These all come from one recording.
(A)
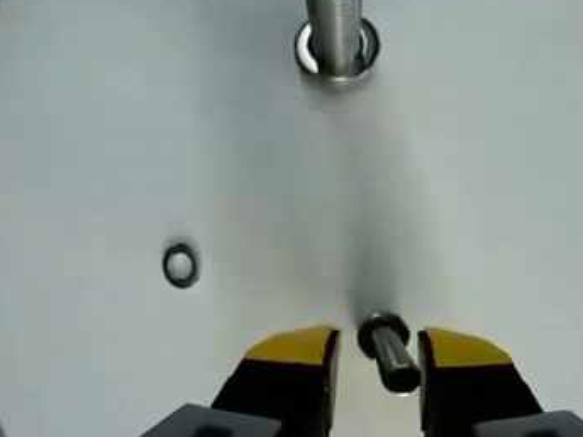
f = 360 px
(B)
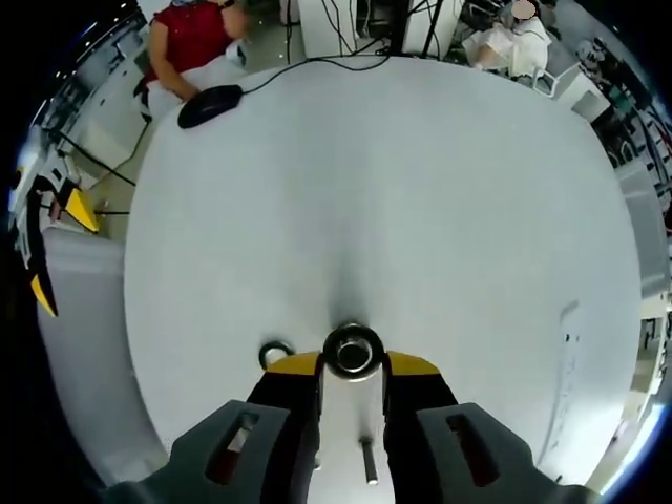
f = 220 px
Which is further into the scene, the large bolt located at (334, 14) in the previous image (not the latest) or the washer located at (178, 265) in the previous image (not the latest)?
the washer
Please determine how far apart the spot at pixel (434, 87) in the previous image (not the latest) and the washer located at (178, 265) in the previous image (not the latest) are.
14.1 centimetres
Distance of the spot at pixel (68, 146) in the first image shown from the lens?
17.6 centimetres
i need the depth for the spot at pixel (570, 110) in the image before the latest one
13.3 centimetres
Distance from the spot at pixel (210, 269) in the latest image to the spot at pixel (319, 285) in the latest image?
11.4 centimetres
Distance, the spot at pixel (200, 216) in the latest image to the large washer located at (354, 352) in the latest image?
21.1 centimetres
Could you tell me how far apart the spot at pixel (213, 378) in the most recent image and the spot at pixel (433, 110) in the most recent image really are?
40.7 centimetres
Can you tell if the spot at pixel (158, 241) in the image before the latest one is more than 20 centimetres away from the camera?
no
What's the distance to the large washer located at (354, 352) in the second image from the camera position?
11.8 centimetres
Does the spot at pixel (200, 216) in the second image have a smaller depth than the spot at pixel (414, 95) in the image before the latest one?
no
